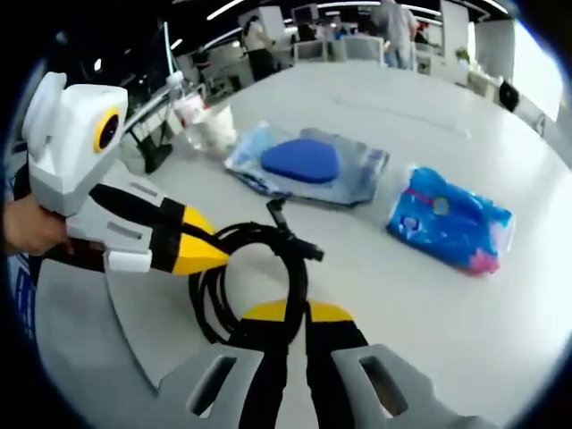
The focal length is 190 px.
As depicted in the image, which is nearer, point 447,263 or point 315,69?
point 447,263

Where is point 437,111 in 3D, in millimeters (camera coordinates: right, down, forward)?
(328, -244, 291)

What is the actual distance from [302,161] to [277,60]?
351.6cm

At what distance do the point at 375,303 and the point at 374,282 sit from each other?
0.018 metres

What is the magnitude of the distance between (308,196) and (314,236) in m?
0.044

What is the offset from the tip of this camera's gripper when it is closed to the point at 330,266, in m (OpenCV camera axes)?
(0.019, -0.012, 0.032)

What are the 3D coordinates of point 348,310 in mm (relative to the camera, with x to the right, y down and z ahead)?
(42, 74, 134)

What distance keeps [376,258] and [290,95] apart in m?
0.467

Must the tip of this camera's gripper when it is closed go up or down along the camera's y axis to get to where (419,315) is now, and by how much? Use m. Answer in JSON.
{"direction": "down", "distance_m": 0.025}

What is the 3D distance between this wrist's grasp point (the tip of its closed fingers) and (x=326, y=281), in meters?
0.029

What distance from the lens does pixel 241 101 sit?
0.497 meters

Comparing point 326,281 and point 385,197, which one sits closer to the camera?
point 326,281

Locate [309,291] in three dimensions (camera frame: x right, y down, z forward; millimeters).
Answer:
(12, 62, 150)

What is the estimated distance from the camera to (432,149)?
8.67 inches

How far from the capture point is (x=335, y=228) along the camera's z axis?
0.180 metres

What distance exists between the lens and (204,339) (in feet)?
0.448

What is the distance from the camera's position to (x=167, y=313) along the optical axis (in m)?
0.156

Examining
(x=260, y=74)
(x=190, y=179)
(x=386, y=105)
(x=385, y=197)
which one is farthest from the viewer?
(x=260, y=74)

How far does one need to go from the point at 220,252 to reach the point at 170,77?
32.8cm

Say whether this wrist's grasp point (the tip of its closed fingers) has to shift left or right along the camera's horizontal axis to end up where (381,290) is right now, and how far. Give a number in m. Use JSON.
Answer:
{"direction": "right", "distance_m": 0.060}

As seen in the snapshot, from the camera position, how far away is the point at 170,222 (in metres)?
0.125

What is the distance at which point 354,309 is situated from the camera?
0.438 feet

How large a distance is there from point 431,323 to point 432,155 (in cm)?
22.6

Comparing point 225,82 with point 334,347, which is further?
point 225,82

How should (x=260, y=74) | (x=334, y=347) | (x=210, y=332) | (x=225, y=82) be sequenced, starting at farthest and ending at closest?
(x=225, y=82) > (x=260, y=74) > (x=210, y=332) > (x=334, y=347)

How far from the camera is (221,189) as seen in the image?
252mm

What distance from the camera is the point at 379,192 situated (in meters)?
0.195
